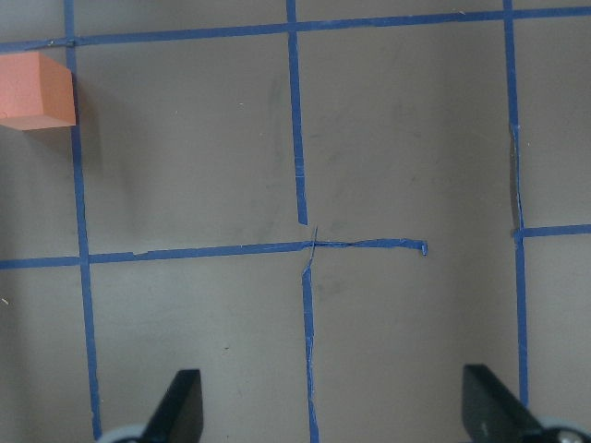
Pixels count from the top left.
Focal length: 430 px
Question: Estimate the left/right move needed to align the gripper with the orange block. I need it in centimeters.
Answer: Something like 26.7 centimeters to the left.

Question: How far to go forward till I'm level with the orange block? I need it in centimeters.
Answer: It's 26.7 centimeters.

